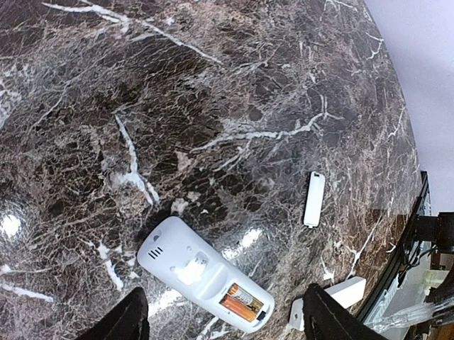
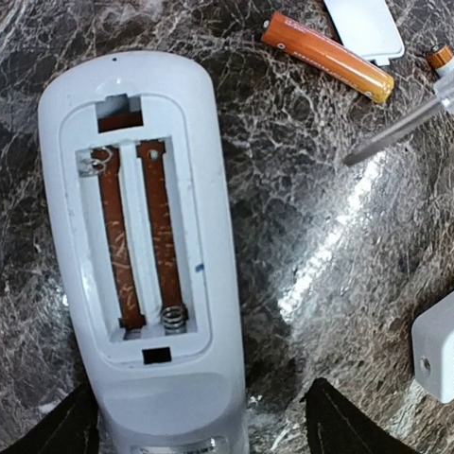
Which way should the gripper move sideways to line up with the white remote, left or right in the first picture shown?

right

